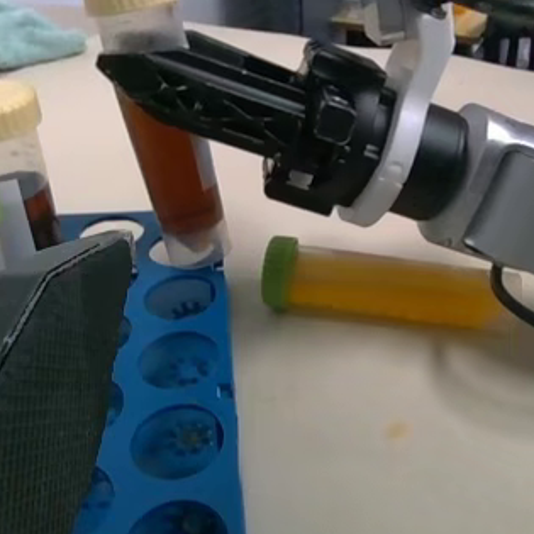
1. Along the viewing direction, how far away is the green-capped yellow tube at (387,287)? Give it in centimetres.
30.3 cm.
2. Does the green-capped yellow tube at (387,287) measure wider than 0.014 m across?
Yes.
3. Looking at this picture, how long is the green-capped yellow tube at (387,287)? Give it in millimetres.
109 mm.
